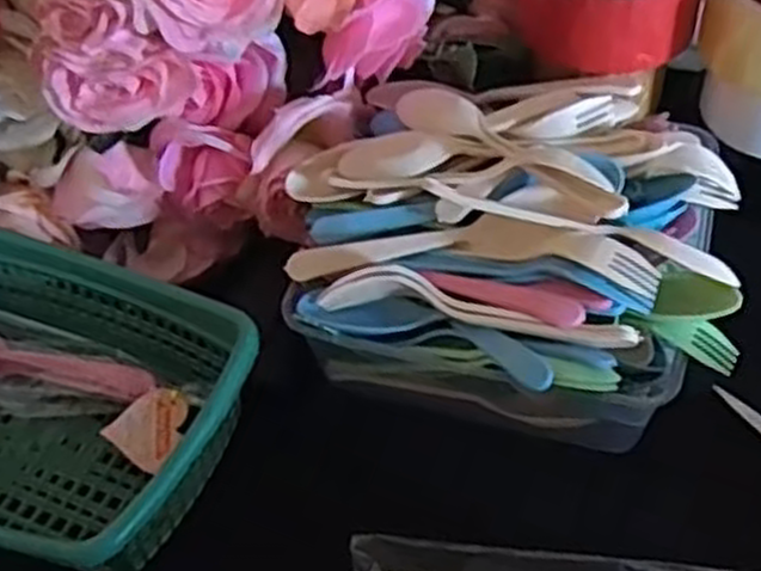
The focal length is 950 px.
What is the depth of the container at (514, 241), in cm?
50.0
